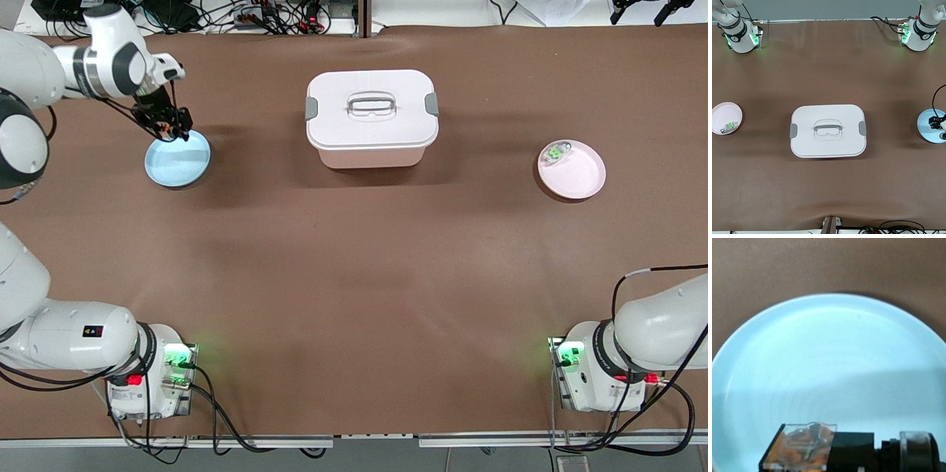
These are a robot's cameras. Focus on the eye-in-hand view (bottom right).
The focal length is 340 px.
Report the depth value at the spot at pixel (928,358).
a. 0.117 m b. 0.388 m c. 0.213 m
c. 0.213 m
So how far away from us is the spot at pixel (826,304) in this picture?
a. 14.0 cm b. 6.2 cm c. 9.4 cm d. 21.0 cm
d. 21.0 cm
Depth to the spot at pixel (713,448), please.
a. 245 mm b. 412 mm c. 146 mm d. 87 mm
a. 245 mm
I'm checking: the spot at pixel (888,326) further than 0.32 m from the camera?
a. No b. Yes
a. No
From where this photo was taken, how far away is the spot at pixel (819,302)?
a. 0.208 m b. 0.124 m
a. 0.208 m
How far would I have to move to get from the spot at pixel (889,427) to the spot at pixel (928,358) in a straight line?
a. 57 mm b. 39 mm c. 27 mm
a. 57 mm
